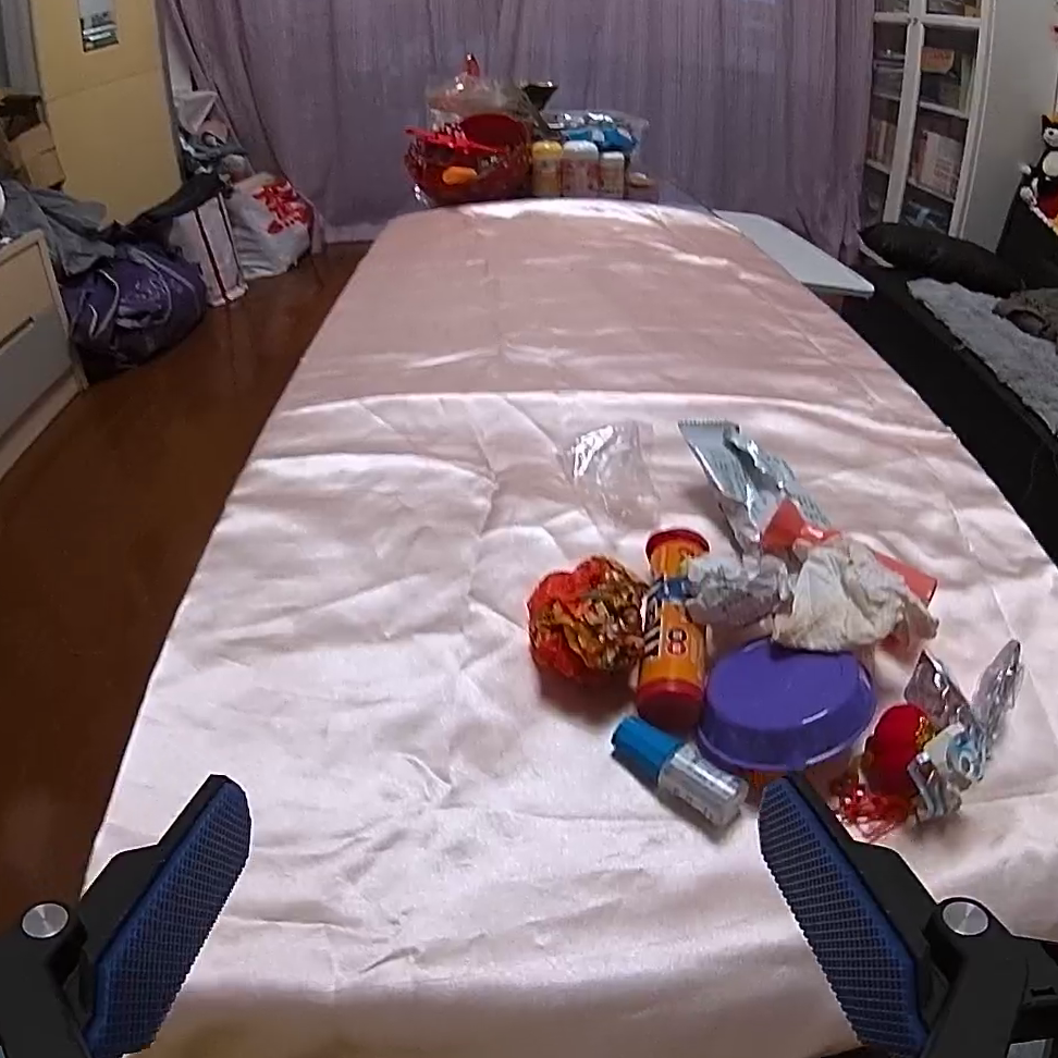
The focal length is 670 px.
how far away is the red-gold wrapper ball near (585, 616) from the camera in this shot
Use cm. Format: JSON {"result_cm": 26.7}
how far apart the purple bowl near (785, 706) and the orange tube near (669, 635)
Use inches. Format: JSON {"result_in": 2.3}
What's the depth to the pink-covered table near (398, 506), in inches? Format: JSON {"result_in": 14.9}
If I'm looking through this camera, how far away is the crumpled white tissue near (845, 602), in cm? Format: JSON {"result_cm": 25.1}
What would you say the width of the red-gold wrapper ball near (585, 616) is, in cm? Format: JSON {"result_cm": 4.8}
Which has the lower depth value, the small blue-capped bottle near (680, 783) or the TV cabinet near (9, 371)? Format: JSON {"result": "small blue-capped bottle"}
